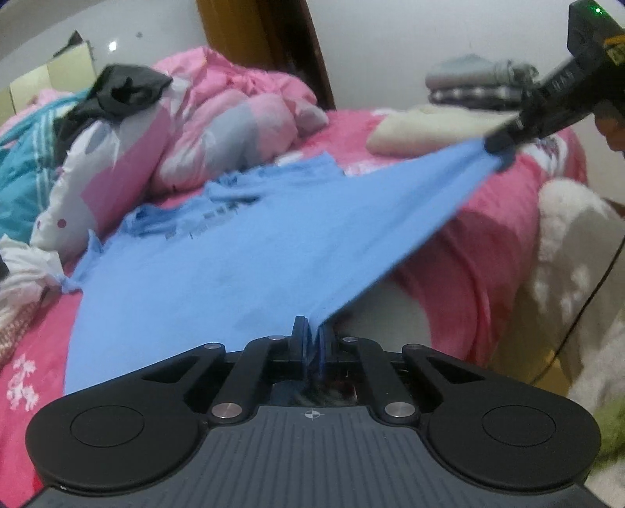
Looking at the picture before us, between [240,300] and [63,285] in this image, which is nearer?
[240,300]

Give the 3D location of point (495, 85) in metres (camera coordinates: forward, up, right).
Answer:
(0.421, 0.344, 0.359)

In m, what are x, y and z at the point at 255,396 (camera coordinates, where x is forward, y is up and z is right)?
(0.069, -0.035, -0.015)

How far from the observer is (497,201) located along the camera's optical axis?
0.815 feet

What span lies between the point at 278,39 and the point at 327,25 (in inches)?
33.02

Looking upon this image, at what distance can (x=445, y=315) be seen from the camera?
0.174 m

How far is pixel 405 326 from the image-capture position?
0.551ft

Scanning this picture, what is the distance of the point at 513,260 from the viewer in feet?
0.695

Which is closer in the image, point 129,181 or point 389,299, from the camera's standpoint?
point 389,299

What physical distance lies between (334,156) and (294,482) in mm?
532

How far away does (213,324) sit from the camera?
0.204 meters

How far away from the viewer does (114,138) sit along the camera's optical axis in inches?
18.37

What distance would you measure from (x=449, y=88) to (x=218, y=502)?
72.0cm

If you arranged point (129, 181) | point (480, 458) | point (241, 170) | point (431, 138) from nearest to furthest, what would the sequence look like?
1. point (480, 458)
2. point (431, 138)
3. point (129, 181)
4. point (241, 170)

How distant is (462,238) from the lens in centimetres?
21.1

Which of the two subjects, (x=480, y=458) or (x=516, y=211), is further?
(x=516, y=211)

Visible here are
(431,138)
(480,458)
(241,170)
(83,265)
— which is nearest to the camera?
(480,458)

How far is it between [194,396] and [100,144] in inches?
23.99

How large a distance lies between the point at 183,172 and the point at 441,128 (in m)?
0.514

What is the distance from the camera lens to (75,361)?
0.677 feet

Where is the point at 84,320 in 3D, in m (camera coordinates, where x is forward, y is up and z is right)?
(0.268, -0.074, -0.276)

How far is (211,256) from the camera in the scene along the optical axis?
0.303 metres

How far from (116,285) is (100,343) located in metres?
0.118
